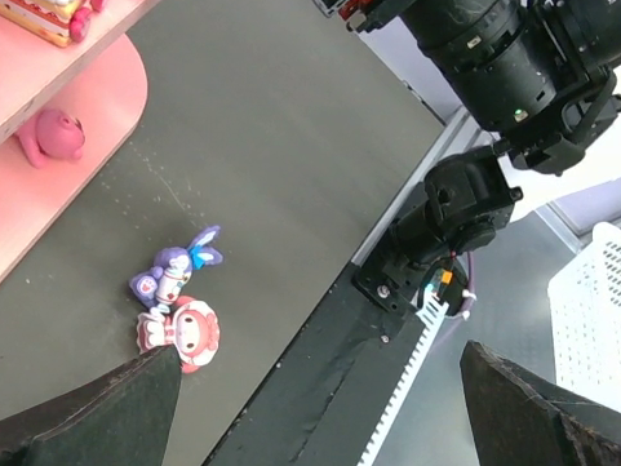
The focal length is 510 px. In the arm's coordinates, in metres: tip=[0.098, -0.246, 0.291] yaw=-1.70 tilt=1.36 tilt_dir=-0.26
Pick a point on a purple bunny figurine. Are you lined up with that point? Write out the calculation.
Purple bunny figurine: at (158, 287)
Where the gripper would land, going straight down: (130, 462)
Error right in the image ≈ -0.006 m (as if seen from straight overhead; perspective puts the point's pixel right of the landing spot)
Error up in the image ≈ 0.127 m
Image right, in the arm's axes = (cos(yaw), sin(yaw)) = (cos(-1.70), sin(-1.70)) = (-0.129, -0.992)
Image up, in the arm's axes = (-sin(yaw), cos(yaw)) = (0.992, -0.129)
Move = error right × image right + error up × image up = -0.006 × (-0.129, -0.992) + 0.127 × (0.992, -0.129) = (0.127, -0.010) m
Target = tip + move = (0.098, -0.246) + (0.127, -0.010) = (0.225, -0.256) m
Distance to move = √(0.127² + (-0.010)²) = 0.127 m
Lined up (within 0.02 m)? 0.127 ≥ 0.02, so no
